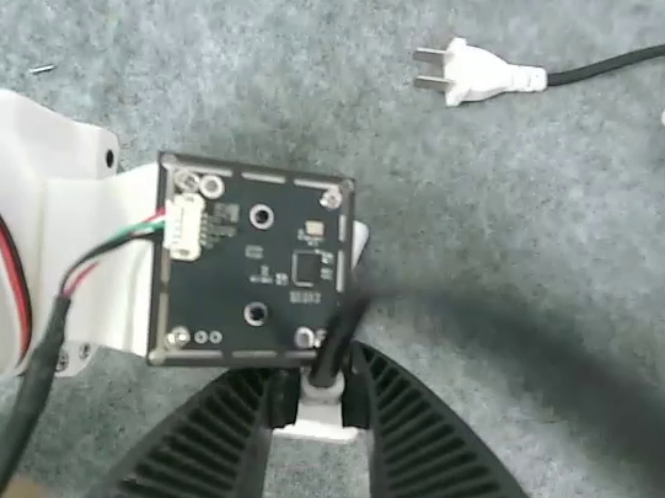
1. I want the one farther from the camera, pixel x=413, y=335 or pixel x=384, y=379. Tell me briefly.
Looks like pixel x=413, y=335.
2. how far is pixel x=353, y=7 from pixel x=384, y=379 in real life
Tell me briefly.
About 0.171 meters, straight-line.
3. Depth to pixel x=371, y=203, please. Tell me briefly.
Around 0.222 meters.
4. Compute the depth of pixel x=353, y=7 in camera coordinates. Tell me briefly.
About 0.230 meters from the camera.
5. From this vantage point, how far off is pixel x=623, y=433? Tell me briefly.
Approximately 0.208 meters.
